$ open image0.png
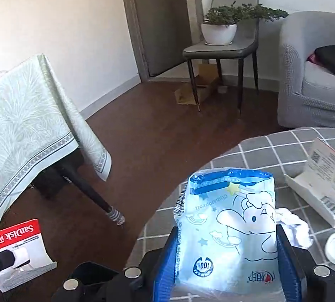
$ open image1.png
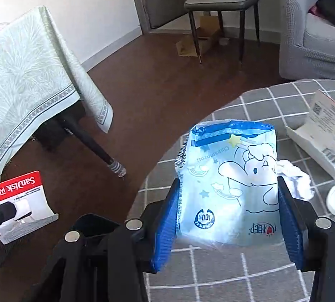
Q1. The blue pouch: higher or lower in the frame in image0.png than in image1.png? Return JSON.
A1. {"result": "lower"}

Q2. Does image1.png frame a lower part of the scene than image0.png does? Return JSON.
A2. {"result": "yes"}

